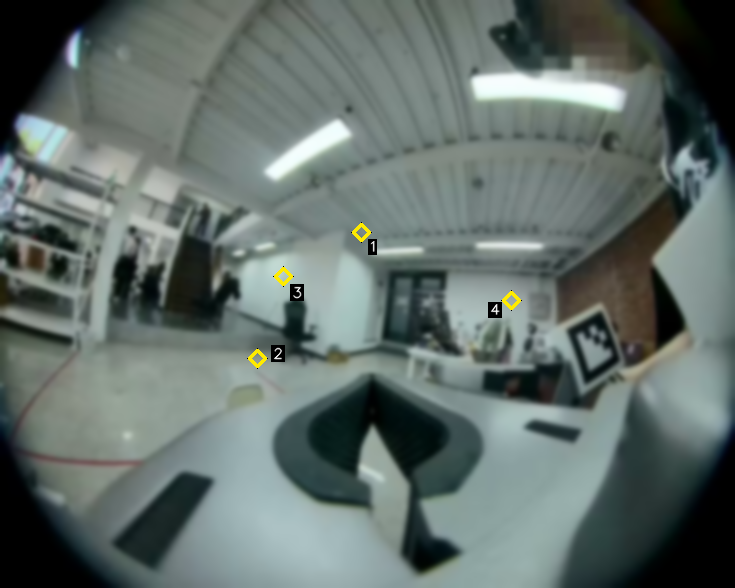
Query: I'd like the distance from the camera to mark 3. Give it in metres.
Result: 4.48 metres
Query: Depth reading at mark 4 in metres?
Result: 3.83 metres
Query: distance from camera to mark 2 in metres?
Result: 2.53 metres
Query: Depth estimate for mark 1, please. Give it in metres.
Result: 3.79 metres
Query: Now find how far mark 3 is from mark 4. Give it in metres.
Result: 6.20 metres
